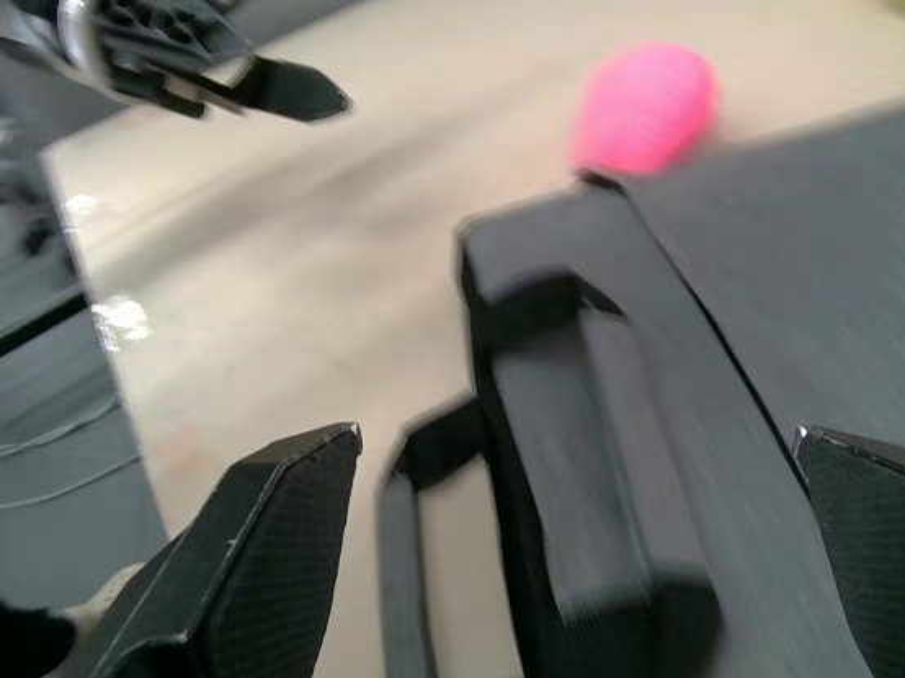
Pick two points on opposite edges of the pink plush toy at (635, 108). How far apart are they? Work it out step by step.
Real size ≈ 8.0 cm
Edges: (579, 108), (717, 108)
Size in pixels = 717 - 579 = 138 px
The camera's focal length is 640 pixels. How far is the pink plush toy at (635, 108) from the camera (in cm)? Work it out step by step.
Depth = focal length × real size / size in pixels = 640 × 8.0 / 138 = 37.1 cm
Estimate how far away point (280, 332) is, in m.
0.36
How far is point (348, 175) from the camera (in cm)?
45.2
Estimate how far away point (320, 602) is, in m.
0.08
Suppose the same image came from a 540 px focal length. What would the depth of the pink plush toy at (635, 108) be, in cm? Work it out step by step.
Depth = focal length × real size / size in pixels = 540 × 8.0 / 138 = 31.3 cm
